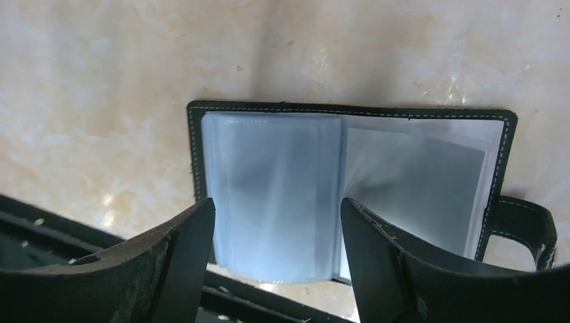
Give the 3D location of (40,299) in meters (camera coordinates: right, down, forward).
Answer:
(-0.039, 0.021, 0.045)

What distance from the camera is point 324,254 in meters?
0.17

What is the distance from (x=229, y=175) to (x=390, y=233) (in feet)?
0.30

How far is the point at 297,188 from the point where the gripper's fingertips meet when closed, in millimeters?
14

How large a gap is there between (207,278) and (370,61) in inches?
6.84

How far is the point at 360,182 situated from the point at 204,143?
0.09m

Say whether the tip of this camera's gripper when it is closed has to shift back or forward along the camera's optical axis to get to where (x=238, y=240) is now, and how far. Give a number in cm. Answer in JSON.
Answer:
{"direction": "forward", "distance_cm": 2.3}

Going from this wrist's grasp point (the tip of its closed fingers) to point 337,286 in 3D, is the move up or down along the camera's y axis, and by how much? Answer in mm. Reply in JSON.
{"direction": "down", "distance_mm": 56}

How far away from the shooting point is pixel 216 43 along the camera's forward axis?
0.15 m

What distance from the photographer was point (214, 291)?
20.9 cm

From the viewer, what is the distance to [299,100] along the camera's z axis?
14.7 cm

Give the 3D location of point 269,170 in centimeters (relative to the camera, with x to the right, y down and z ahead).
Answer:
(-0.8, 0.4, 15.4)

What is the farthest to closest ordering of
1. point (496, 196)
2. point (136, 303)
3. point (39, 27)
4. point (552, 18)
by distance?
1. point (39, 27)
2. point (496, 196)
3. point (552, 18)
4. point (136, 303)

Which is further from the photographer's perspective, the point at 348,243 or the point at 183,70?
the point at 183,70

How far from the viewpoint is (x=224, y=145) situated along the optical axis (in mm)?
155

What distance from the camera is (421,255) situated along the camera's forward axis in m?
0.08

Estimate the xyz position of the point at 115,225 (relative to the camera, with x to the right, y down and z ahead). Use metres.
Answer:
(-0.120, 0.043, 0.203)

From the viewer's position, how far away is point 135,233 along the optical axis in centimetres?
20.1

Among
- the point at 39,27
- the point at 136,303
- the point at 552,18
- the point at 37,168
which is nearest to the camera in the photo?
the point at 136,303

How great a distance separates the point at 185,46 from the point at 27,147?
142 millimetres

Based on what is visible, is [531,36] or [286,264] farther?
[286,264]

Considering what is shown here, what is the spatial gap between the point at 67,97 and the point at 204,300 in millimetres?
163

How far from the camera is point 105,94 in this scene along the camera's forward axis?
6.69 inches

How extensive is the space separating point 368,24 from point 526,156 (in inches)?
3.73

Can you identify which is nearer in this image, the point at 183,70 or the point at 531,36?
the point at 531,36

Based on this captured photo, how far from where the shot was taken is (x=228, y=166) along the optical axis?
15.9 centimetres

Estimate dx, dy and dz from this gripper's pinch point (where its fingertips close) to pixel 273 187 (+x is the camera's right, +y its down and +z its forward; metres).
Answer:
(-0.002, -0.008, 0.008)
